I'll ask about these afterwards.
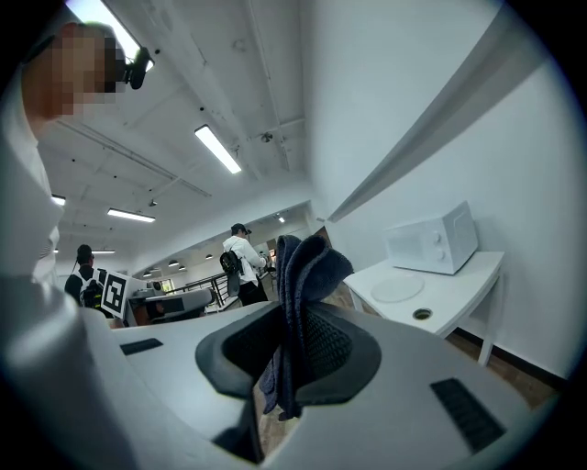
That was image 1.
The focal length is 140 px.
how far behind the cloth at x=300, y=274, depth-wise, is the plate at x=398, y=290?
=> About 0.4 m.
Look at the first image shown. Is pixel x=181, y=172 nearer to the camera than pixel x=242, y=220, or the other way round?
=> Pixel x=181, y=172.
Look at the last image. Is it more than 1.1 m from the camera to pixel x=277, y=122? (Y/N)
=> Y.
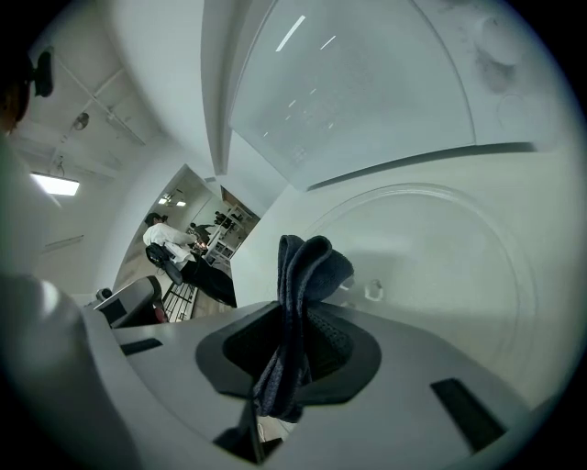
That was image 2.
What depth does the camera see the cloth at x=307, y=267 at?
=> About 0.1 m.
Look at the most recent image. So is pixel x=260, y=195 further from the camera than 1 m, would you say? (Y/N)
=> Y.
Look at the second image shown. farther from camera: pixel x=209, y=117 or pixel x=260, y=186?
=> Pixel x=260, y=186.
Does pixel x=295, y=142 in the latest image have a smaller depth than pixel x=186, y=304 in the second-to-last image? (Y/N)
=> N.
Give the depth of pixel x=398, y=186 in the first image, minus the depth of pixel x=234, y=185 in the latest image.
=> -1.5 m.
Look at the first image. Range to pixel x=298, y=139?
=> About 2.5 m.
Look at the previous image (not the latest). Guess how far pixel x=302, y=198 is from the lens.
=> About 3.5 m.
